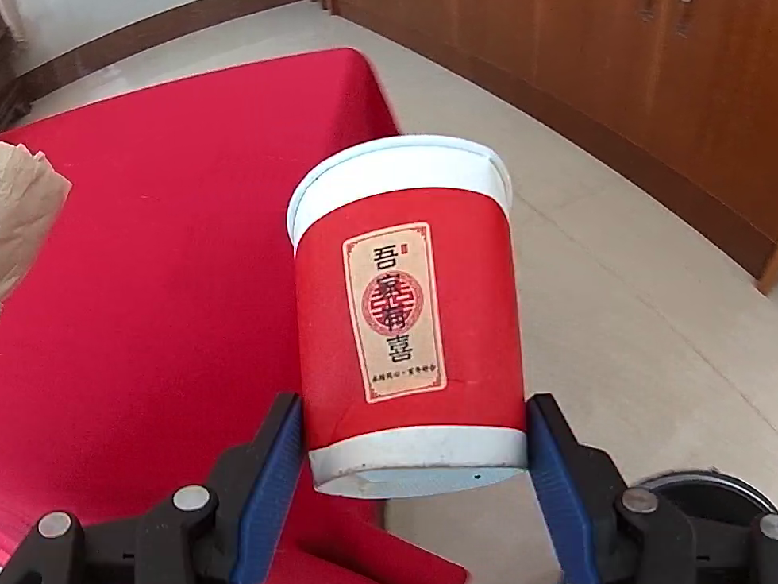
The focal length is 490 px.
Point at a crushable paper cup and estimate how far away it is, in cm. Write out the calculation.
Pixel: (396, 226)
Opposite edges: (298, 323), (516, 309)
Size in pixels = √((516 − 298)² + (323 − 309)²) = 218 px
Actual size ≈ 4.9 cm
Depth = focal length × actual size ÷ size in pixels = 490 × 4.9 ÷ 218 = 11.0 cm
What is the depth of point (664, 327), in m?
0.777
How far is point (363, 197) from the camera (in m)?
0.108
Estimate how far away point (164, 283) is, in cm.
27.3
